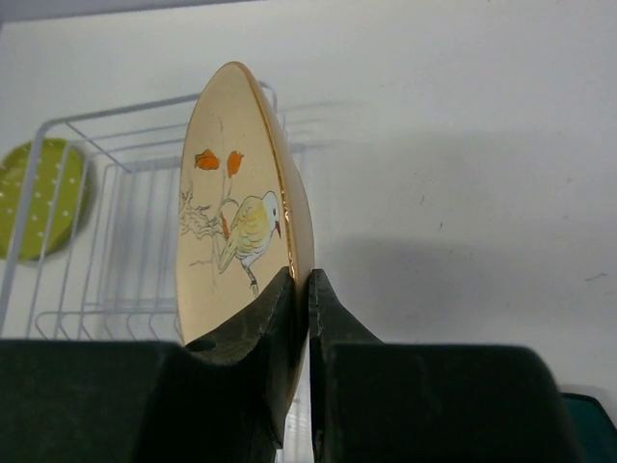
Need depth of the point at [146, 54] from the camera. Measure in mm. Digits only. 591
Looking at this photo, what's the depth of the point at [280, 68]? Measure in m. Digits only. 0.518
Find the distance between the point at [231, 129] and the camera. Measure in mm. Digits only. 220
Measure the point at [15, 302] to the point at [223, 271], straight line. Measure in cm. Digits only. 47.4
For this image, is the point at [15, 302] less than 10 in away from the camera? No
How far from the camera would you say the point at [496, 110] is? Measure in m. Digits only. 0.428
